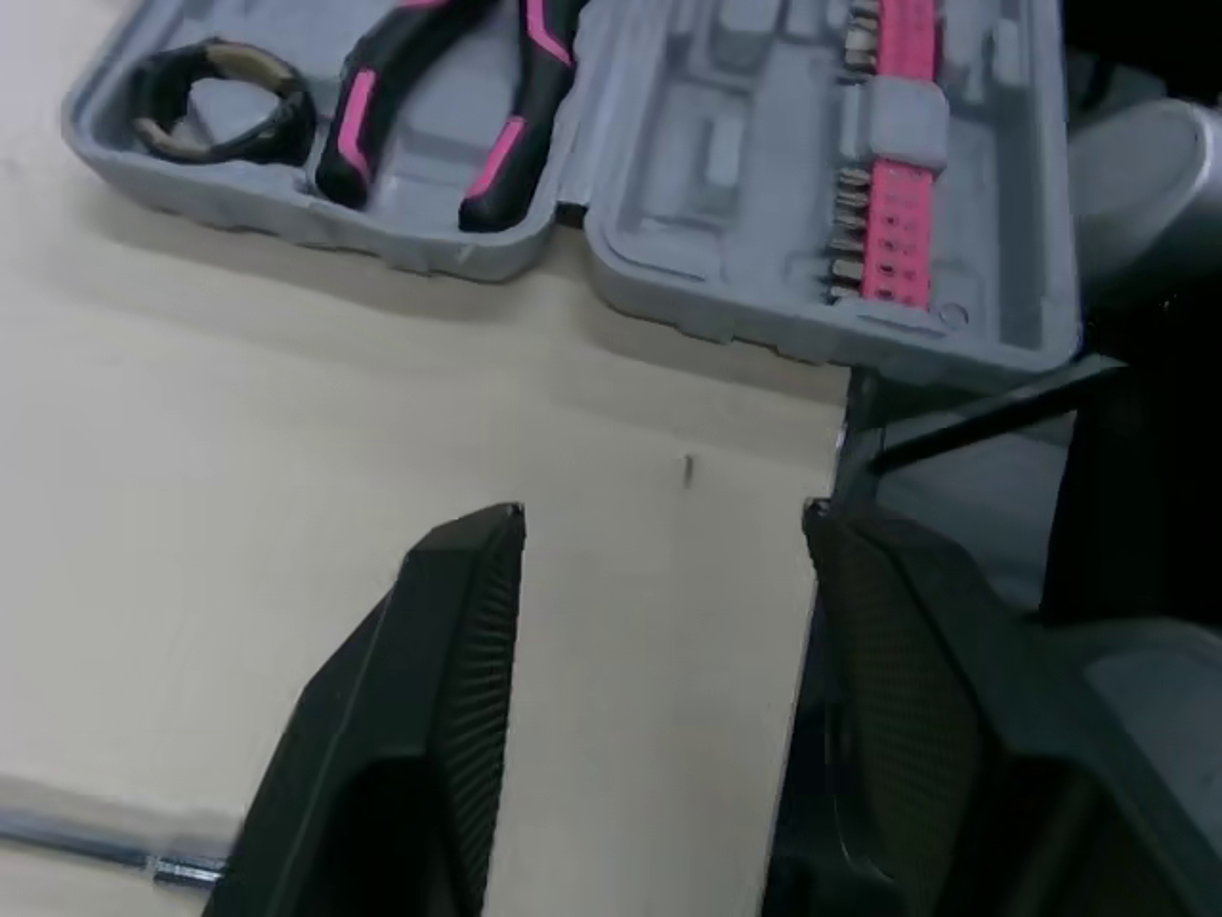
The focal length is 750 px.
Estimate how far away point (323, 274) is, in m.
0.187
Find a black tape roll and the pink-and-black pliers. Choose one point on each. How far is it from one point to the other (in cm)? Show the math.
Black tape roll: at (163, 81), depth ≈ 18.8 cm
Pink-and-black pliers: at (396, 52), depth ≈ 19.6 cm
Gap in the image plane ≈ 5.8 cm
Depth gap = 19.6 - 18.8 = 0.8 cm
Distance = √(gap in the image plane² + depth gap²) = √(5.8² + 0.8²) = 5.9 cm
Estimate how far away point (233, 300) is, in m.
0.183
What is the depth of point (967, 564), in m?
0.077
